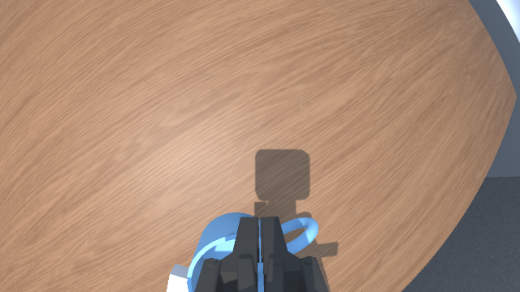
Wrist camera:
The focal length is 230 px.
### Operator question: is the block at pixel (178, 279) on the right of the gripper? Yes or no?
No

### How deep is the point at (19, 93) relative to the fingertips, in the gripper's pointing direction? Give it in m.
That'd be 0.095 meters.

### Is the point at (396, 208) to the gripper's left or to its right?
Right, judging by the image.

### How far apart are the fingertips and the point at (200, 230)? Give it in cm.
Estimated at 10.9 centimeters.

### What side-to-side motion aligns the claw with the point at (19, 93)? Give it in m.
0.338 meters left, roughly.

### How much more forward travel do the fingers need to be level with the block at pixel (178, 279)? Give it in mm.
Roughly 28 millimeters.

